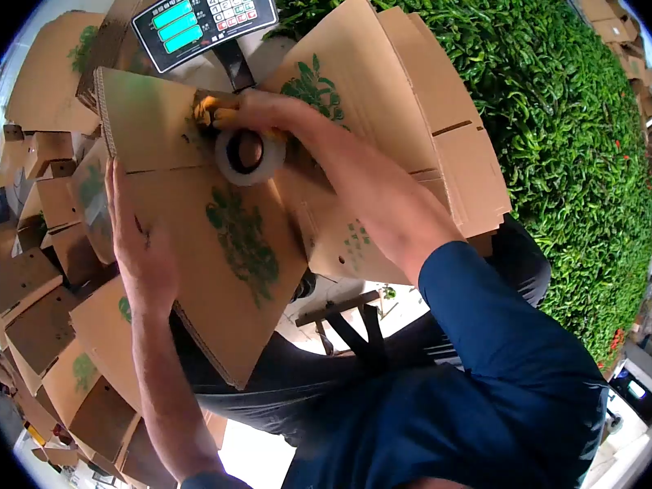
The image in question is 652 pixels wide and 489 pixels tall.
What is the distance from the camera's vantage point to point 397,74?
9.93 inches

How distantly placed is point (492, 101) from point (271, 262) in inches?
29.40

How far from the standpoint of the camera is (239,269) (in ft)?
1.167

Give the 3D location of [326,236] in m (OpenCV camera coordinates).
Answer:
(0.001, -0.017, 0.524)

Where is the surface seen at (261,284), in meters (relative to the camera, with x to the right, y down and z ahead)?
(-0.106, 0.065, 0.399)

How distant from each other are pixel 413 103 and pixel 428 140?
0.168 feet

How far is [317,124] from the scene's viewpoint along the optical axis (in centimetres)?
28.5

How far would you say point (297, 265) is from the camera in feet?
1.866

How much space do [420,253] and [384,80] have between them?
22.8cm

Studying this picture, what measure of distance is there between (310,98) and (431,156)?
0.743 feet

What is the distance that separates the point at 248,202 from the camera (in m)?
0.431

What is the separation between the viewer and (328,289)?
75.4 centimetres

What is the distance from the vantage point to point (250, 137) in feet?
1.292

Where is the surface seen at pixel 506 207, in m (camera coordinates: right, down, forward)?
(0.358, -0.076, 0.399)

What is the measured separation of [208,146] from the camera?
0.356 meters

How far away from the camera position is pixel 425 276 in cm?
24.1
